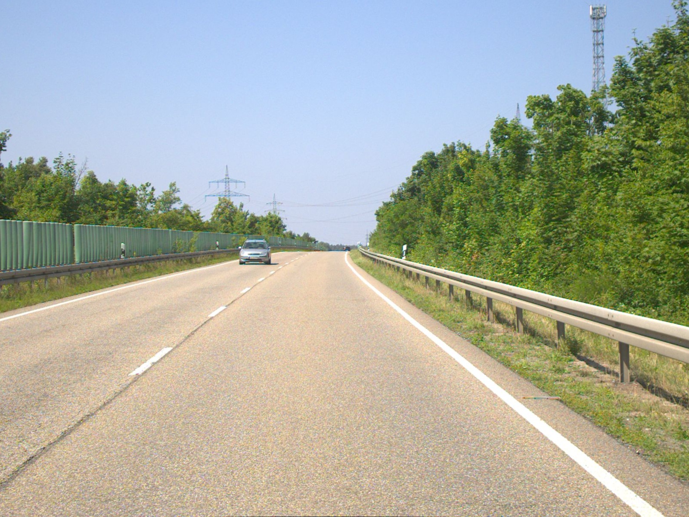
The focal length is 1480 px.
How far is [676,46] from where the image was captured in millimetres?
36676

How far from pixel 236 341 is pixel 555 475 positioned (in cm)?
1209

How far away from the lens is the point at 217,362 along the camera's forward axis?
1773cm

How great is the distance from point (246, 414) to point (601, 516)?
4940 millimetres

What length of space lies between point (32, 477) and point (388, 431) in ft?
10.9

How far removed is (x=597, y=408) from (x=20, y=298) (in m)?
20.1

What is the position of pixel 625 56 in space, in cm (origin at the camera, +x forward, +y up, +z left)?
(3681, 499, -701)

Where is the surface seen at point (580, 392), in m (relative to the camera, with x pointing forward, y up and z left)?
(15.00, -1.35, -2.39)

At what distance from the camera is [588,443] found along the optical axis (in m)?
11.1

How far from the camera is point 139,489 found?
8.80m

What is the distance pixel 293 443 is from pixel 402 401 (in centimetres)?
318

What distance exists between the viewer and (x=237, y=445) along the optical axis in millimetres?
10781

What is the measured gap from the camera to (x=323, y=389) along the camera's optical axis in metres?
14.7

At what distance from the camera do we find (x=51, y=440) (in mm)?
11031

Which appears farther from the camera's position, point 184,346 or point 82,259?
point 82,259

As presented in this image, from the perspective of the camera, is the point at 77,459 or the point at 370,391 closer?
the point at 77,459

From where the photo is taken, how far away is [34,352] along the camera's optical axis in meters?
18.9

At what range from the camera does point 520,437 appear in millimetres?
11438

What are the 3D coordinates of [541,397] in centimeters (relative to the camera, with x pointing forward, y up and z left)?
(1412, -132, -188)

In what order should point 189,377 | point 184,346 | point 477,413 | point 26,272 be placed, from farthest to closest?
point 26,272 > point 184,346 > point 189,377 > point 477,413

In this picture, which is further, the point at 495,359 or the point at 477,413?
the point at 495,359

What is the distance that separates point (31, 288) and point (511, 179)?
3522cm

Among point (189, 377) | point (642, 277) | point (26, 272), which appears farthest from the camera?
point (26, 272)
